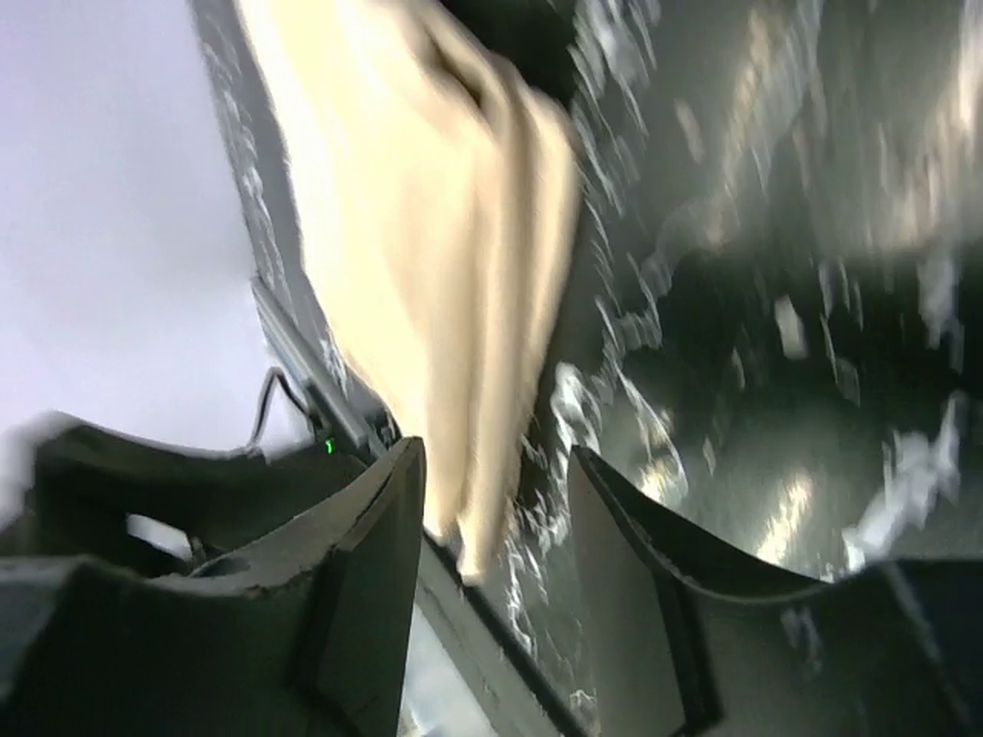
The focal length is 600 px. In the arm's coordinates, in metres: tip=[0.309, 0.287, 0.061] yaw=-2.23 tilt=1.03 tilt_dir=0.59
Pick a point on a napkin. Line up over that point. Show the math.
Napkin: at (415, 231)
Spot straight below the gripper: (651, 384)
Gap right in the picture ≈ -0.141 m
Gap up in the picture ≈ 0.002 m
Picture right, in the arm's axes = (cos(yaw), sin(yaw)) = (cos(-2.23), sin(-2.23)) = (-0.612, -0.790)
Picture up, in the arm's axes = (-sin(yaw), cos(yaw)) = (0.790, -0.612)
Move = gap right * picture right + gap up * picture up = -0.141 * (-0.612, -0.790) + 0.002 * (0.790, -0.612) = (0.088, 0.110) m
Target = tip + move = (0.309, 0.287) + (0.088, 0.110) = (0.397, 0.397) m
Length of the move = sqrt(0.088^2 + 0.110^2) = 0.141 m
Lined up before moving (within 0.02 m)? 0.141 >= 0.02, so no
